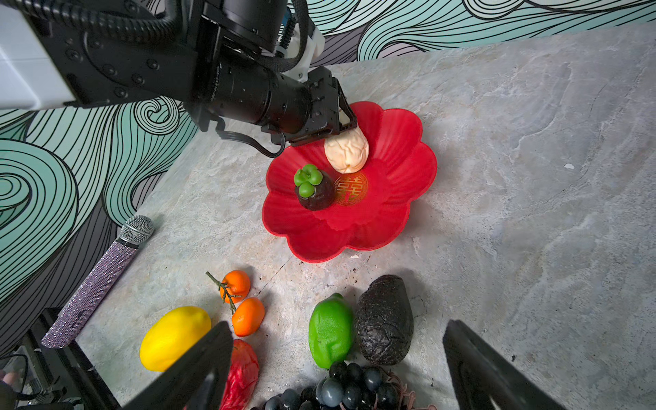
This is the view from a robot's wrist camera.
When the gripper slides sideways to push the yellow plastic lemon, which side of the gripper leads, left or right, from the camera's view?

left

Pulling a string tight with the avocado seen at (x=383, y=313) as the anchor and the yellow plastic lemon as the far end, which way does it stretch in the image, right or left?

left

